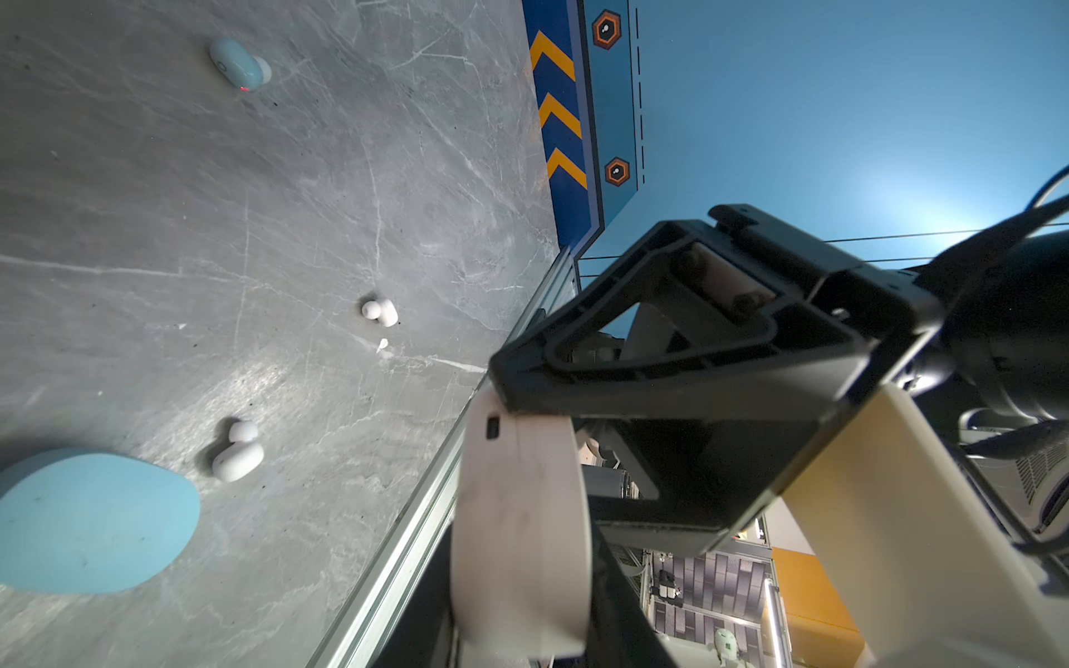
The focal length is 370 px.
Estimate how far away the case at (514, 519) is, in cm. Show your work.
Real size ~ 2.5 cm
Opposite edges: (454, 518), (589, 522)
Apparent size = sqrt((589 - 454)**2 + (522 - 518)**2) = 135 px
Depth = focal length * real size / apparent size = 370 * 2.5 / 135 = 6.9 cm
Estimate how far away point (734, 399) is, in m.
0.086
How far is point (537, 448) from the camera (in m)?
0.078
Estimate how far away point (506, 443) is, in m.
0.079
